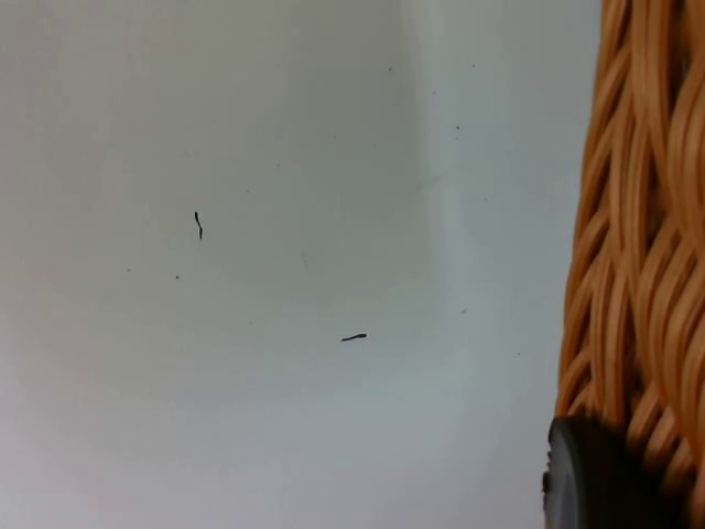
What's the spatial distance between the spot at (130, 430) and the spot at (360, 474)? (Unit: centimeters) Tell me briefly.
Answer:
Best guess: 12.6 centimeters.
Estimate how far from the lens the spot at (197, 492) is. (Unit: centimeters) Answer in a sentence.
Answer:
That's 34.3 centimeters.
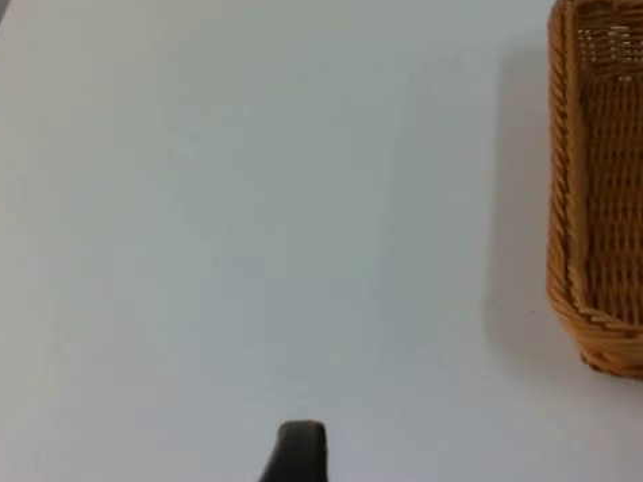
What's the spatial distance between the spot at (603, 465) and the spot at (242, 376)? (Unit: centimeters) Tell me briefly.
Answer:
Best guess: 19.1 centimeters.
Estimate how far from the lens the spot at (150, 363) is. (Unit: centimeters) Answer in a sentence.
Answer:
That's 46.8 centimeters.
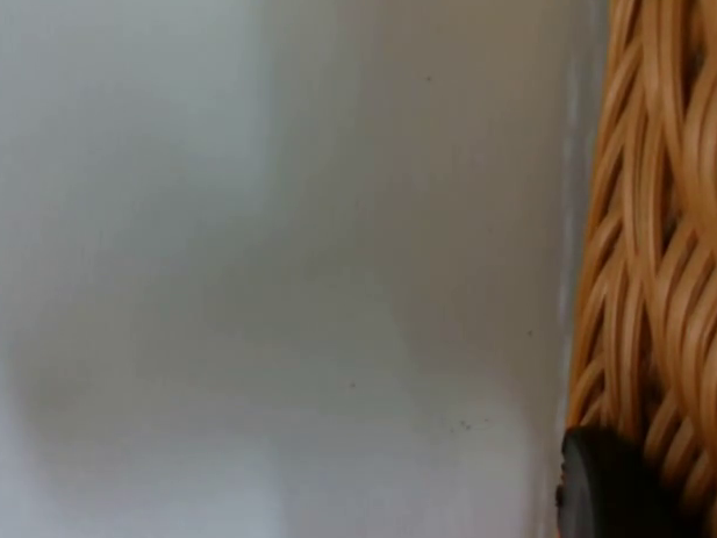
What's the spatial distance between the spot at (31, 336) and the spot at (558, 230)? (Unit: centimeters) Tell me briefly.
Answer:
Best guess: 8.6 centimeters.
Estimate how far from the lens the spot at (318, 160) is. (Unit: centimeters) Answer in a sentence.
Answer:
That's 10.5 centimeters.
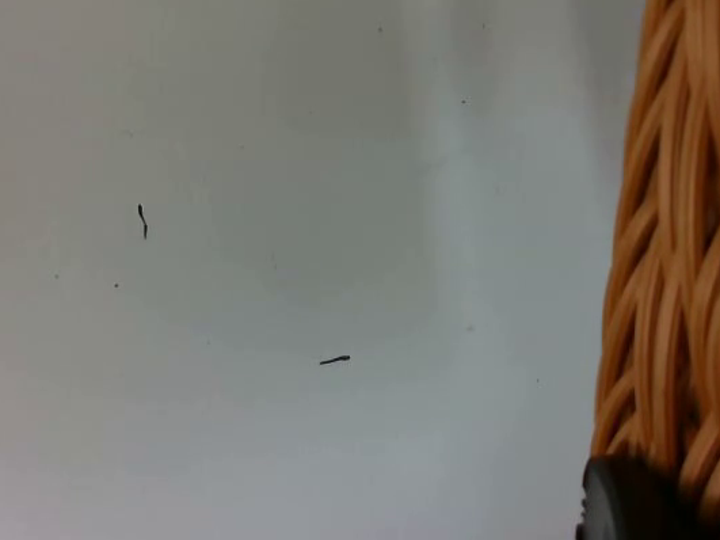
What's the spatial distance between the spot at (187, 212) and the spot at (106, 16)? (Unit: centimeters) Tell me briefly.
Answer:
Best guess: 7.8 centimeters.
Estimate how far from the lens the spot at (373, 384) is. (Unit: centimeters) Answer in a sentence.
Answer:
That's 37.1 centimeters.
